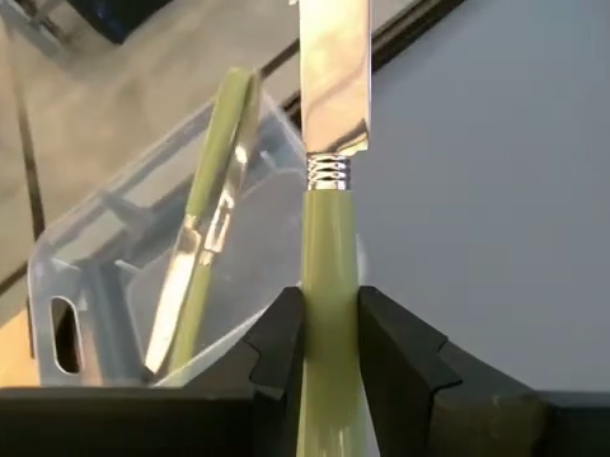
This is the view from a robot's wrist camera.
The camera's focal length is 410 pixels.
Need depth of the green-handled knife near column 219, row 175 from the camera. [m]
Close to 0.256 metres.

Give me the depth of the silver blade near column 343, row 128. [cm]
It's 10.1 centimetres away.

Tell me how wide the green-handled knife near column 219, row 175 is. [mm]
Roughly 28 millimetres.

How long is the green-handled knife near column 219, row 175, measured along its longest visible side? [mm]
My estimate is 191 millimetres.

